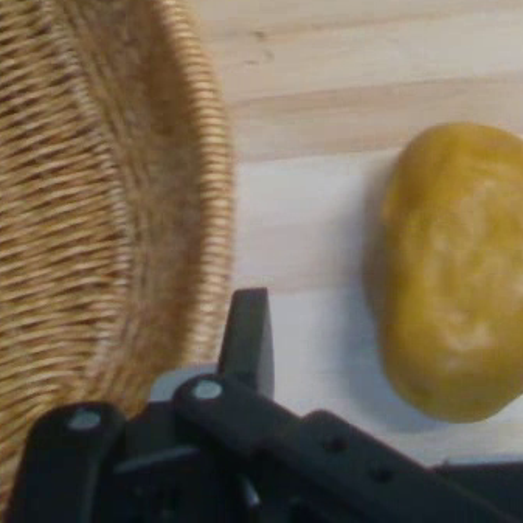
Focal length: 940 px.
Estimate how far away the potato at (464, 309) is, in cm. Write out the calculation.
Real span ≈ 9.3 cm
Edges: (464, 123), (464, 422)
Apparent span = 422 - 123 = 299 px
Depth = focal length × real span / apparent span = 940 × 9.3 / 299 = 29.2 cm
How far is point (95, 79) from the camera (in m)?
0.340
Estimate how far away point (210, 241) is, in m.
0.257
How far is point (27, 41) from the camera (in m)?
0.349
